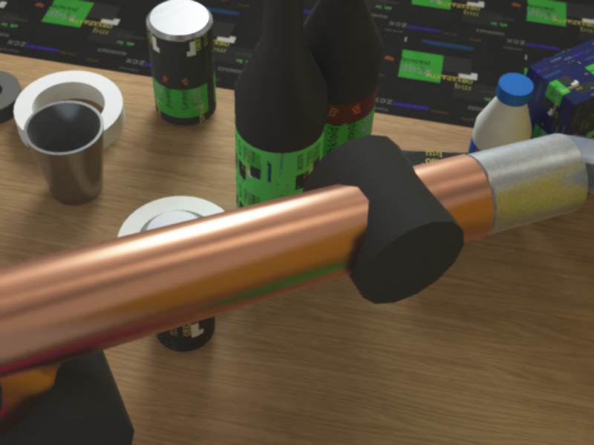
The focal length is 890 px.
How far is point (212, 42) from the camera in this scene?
35.61 inches

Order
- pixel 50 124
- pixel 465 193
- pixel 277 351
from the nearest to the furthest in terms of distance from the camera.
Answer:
pixel 465 193
pixel 277 351
pixel 50 124

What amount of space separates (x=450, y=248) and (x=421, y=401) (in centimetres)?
20.7

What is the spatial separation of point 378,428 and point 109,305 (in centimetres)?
32.8

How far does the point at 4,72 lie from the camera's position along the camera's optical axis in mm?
978

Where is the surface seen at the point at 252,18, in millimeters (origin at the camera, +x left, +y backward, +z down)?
(133, -2637, -604)

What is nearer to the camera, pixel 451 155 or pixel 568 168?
pixel 568 168

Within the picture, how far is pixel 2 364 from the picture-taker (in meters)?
0.46

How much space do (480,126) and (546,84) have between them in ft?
0.22

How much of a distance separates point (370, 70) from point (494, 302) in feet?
0.81

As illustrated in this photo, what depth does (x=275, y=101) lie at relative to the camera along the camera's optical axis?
693mm

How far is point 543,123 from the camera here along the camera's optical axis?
2.669 ft

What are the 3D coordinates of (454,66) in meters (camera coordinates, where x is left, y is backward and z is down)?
(-0.448, -2.527, -0.444)

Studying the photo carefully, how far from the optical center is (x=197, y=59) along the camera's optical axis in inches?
35.13

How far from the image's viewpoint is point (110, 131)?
0.93 metres

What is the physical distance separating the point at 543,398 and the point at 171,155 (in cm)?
44.2

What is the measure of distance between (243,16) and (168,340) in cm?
201.3

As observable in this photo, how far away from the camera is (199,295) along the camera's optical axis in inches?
20.10

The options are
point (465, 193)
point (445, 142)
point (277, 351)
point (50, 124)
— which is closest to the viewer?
point (465, 193)

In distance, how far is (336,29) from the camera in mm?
725

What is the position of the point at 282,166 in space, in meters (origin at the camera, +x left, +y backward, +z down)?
(0.012, -0.738, -0.047)

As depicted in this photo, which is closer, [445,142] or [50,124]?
[50,124]
